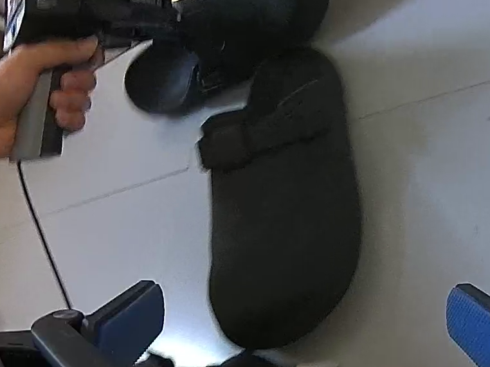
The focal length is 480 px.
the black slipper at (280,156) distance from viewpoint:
0.36 m
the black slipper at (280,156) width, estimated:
0.11 m
